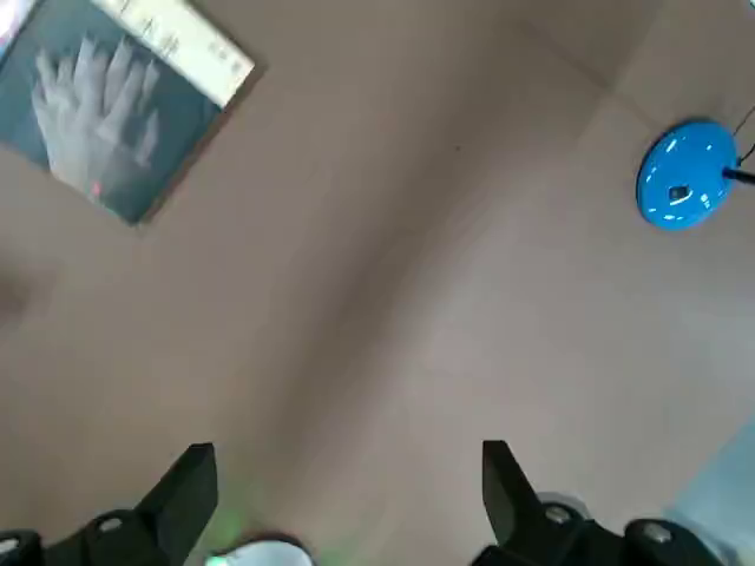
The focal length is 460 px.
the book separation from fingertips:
442 mm
